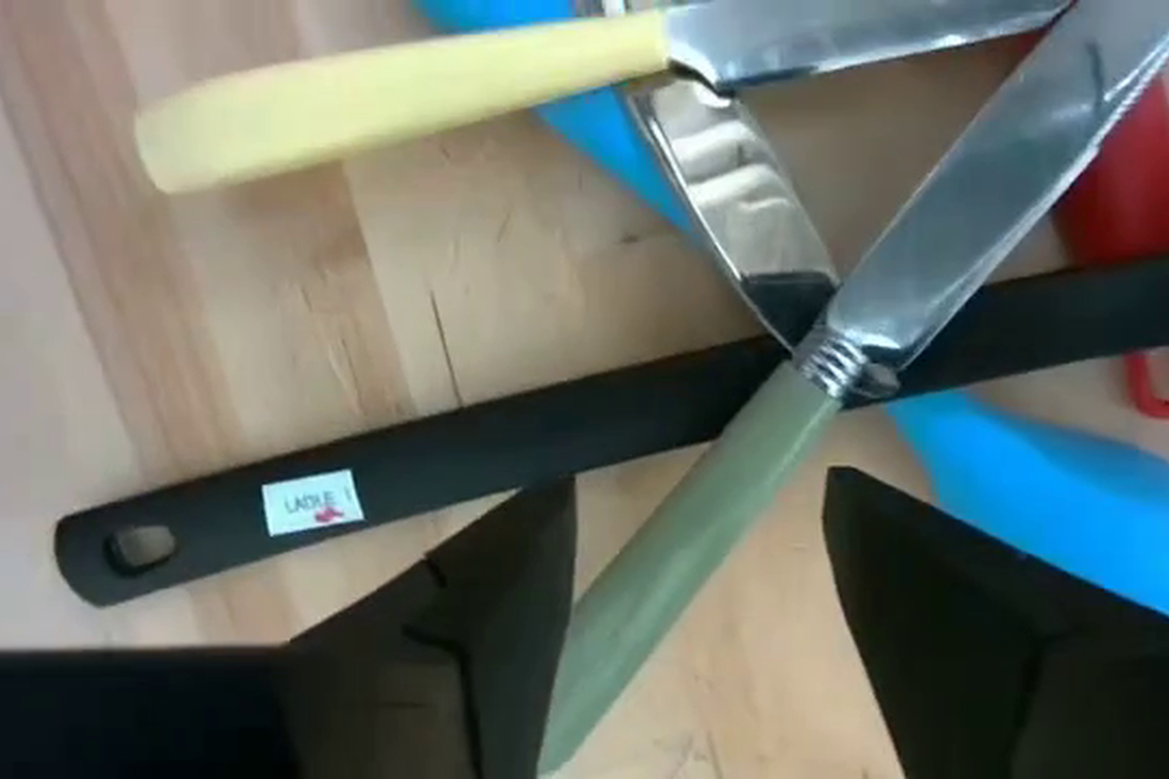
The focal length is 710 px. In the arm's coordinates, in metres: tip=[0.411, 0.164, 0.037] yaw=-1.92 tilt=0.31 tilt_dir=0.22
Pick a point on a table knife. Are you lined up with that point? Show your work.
Table knife: at (698, 555)
Where the gripper would land: (724, 481)
Gap right in the picture: about -0.005 m
Gap up in the picture: about -0.013 m
Picture right, in the arm's axes = (cos(yaw), sin(yaw)) = (cos(-1.92), sin(-1.92)) = (-0.342, -0.940)
Picture up, in the arm's axes = (-sin(yaw), cos(yaw)) = (0.940, -0.342)
Move = gap right * picture right + gap up * picture up = -0.005 * (-0.342, -0.940) + (-0.013) * (0.940, -0.342) = (-0.011, 0.009) m
New position = tip + move = (0.411, 0.164) + (-0.011, 0.009) = (0.400, 0.173) m
Distance to move = sqrt((-0.011)^2 + 0.009^2) = 0.014 m
Lined up (within 0.02 m)? 0.014 < 0.02, so yes
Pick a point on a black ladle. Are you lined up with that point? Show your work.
Black ladle: at (611, 444)
Where the gripper would land: (724, 481)
Gap right in the picture: about -0.025 m
Gap up in the picture: about 0.002 m
Picture right, in the arm's axes = (cos(yaw), sin(yaw)) = (cos(-1.92), sin(-1.92)) = (-0.342, -0.940)
Picture up, in the arm's axes = (-sin(yaw), cos(yaw)) = (0.940, -0.342)
Move = gap right * picture right + gap up * picture up = -0.025 * (-0.342, -0.940) + 0.002 * (0.940, -0.342) = (0.010, 0.023) m
New position = tip + move = (0.411, 0.164) + (0.010, 0.023) = (0.421, 0.187) m
Distance to move = sqrt(0.010^2 + 0.023^2) = 0.025 m
Lined up (within 0.02 m)? 0.025 >= 0.02, so no
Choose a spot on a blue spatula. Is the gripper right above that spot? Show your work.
Blue spatula: at (1089, 485)
Where the gripper would land: (724, 481)
Gap right in the picture: about 0.072 m
Gap up in the picture: about -0.005 m
Picture right, in the arm's axes = (cos(yaw), sin(yaw)) = (cos(-1.92), sin(-1.92)) = (-0.342, -0.940)
Picture up, in the arm's axes = (-sin(yaw), cos(yaw)) = (0.940, -0.342)
Move = gap right * picture right + gap up * picture up = 0.072 * (-0.342, -0.940) + (-0.005) * (0.940, -0.342) = (-0.029, -0.066) m
New position = tip + move = (0.411, 0.164) + (-0.029, -0.066) = (0.382, 0.098) m
Distance to move = sqrt((-0.029)^2 + (-0.066)^2) = 0.072 m
Lined up (within 0.02 m)? 0.072 >= 0.02, so no
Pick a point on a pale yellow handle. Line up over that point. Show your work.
Pale yellow handle: at (395, 98)
Where the gripper would land: (724, 481)
Gap right in the picture: about -0.060 m
Gap up in the picture: about 0.068 m
Picture right, in the arm's axes = (cos(yaw), sin(yaw)) = (cos(-1.92), sin(-1.92)) = (-0.342, -0.940)
Picture up, in the arm's axes = (-sin(yaw), cos(yaw)) = (0.940, -0.342)
Move = gap right * picture right + gap up * picture up = -0.060 * (-0.342, -0.940) + 0.068 * (0.940, -0.342) = (0.084, 0.033) m
New position = tip + move = (0.411, 0.164) + (0.084, 0.033) = (0.495, 0.197) m
Distance to move = sqrt(0.084^2 + 0.033^2) = 0.090 m
Lined up before moving (within 0.02 m)? 0.090 >= 0.02, so no
